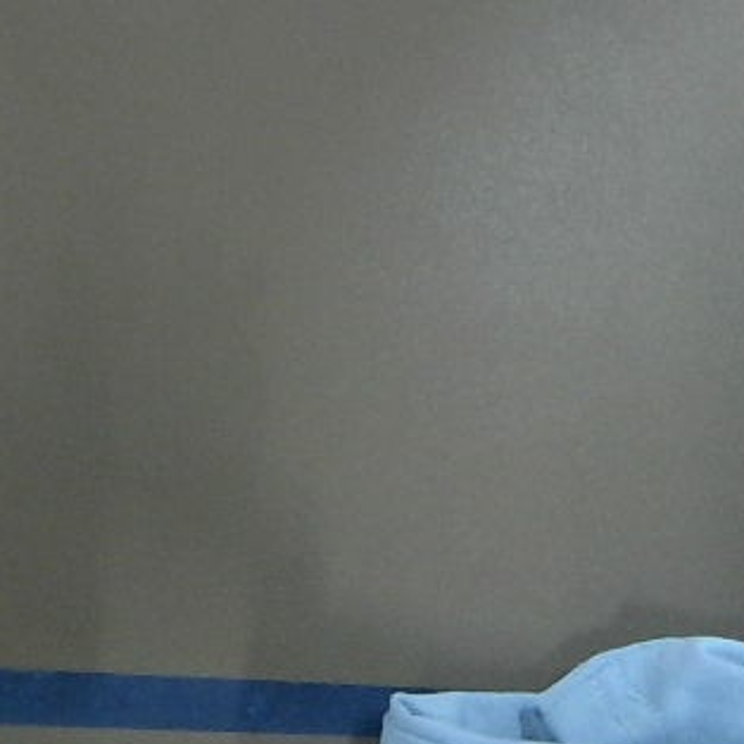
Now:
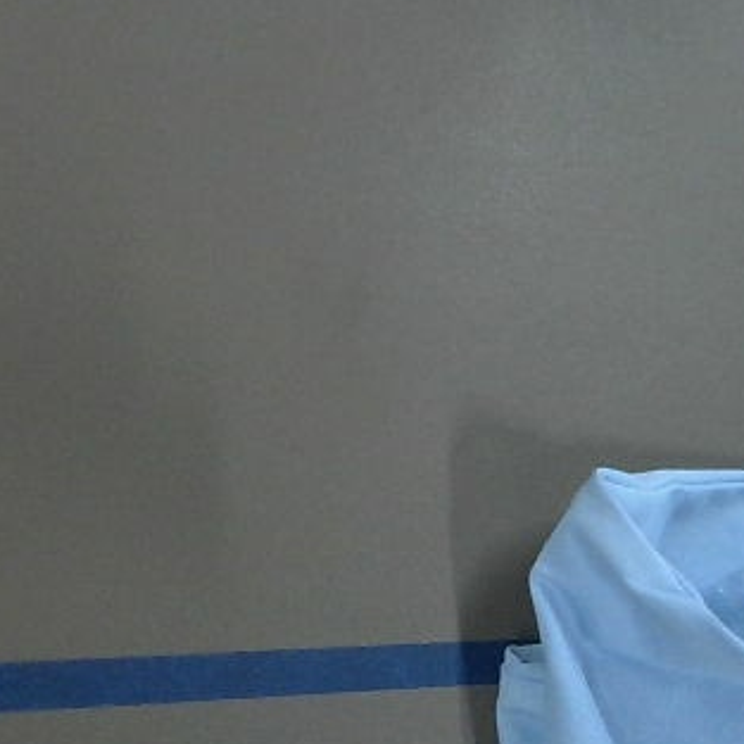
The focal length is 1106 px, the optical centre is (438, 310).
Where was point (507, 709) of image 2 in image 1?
out of view
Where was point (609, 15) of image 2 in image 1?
[582, 4]
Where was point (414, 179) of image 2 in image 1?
[340, 156]
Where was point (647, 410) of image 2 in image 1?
[584, 435]
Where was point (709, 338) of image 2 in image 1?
[665, 362]
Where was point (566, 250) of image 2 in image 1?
[508, 250]
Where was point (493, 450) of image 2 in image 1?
[397, 463]
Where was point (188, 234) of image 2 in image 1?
[72, 190]
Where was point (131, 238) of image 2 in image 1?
[5, 188]
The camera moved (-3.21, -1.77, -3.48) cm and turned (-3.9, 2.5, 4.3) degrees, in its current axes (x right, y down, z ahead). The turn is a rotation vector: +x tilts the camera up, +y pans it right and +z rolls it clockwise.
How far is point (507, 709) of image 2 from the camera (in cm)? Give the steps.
Same point in image 1: out of view, so can't triangulate
Depth by eye ≈ 26.2 cm
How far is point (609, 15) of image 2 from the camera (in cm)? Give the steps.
Same point in image 1: (582, 4)
Lens distortion: small
Corrected for the turn = (582, 4) rotated by (3.9, -2.5, -4.3) degrees = (509, -86)
Disparity in y = -86 - 15 = -101 px
Pixels from centre = -86 - 310 = -396 px
Depth = (focal length · move down - pixels from centre · move ahead) / disparity = (1106 · (-1.77) - (-396) · (-3.48)) / (-101) = (-1957.62 - 1378.08) / (-101) = -3335.7 / (-101) = 33.0 cm
